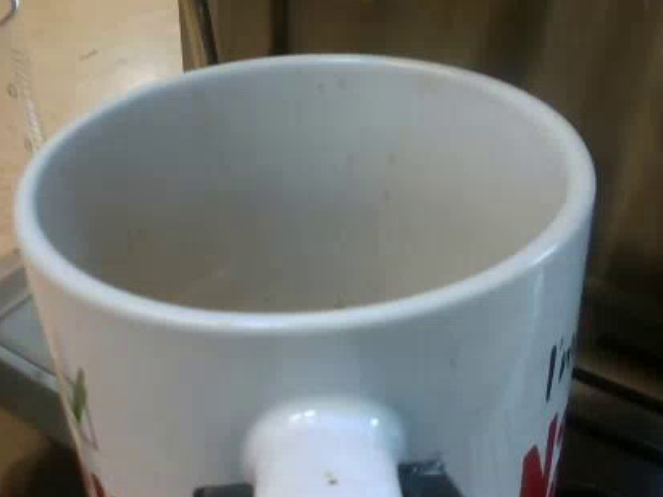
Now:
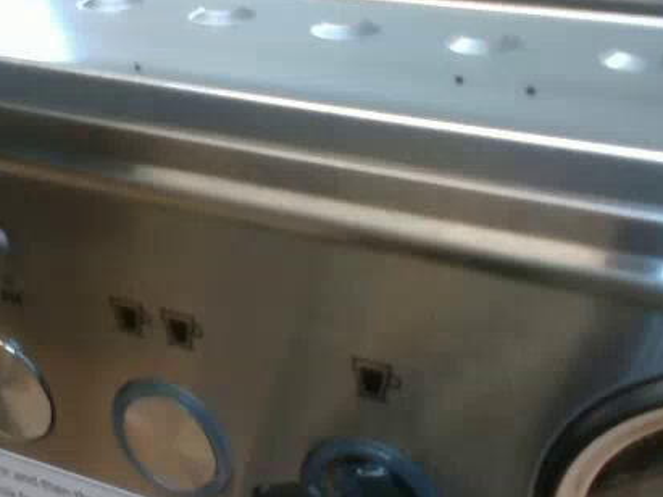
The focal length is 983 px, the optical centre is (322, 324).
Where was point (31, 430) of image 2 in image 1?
out of view
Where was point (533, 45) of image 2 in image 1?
out of view
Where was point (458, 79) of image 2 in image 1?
out of view
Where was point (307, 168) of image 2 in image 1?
out of view
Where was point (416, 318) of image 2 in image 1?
out of view
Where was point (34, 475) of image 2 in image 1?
out of view
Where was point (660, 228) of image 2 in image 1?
out of view
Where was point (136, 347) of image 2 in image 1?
out of view
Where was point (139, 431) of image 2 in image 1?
out of view
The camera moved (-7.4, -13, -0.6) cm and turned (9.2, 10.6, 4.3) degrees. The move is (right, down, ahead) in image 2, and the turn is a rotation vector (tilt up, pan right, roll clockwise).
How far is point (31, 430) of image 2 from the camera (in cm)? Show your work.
In image 1: out of view, so can't triangulate
Estimated depth ≈ 15.1 cm
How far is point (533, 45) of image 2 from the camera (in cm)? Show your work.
In image 1: out of view, so can't triangulate
Estimated depth ≈ 11.0 cm
